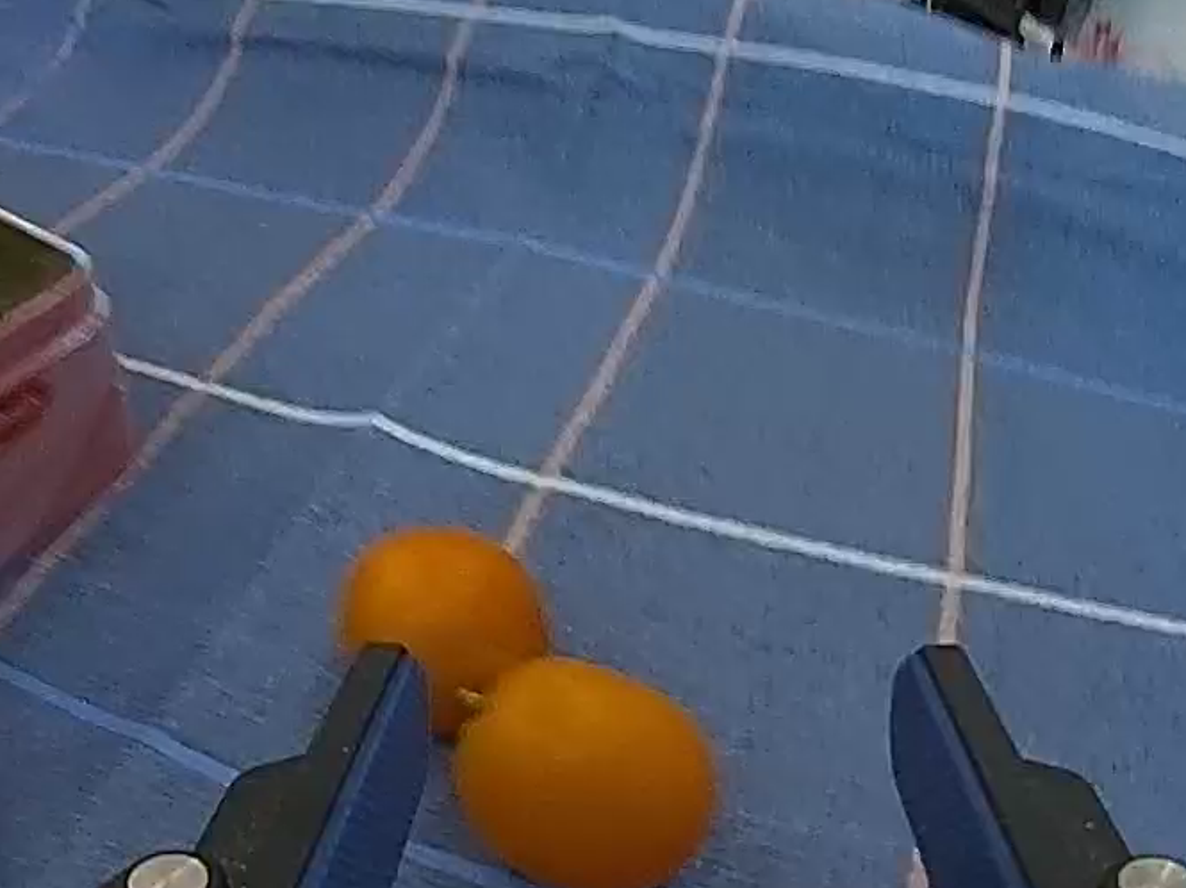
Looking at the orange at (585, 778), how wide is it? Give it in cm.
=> I'd say 3.9 centimeters.
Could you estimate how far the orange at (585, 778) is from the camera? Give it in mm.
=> 147 millimeters.
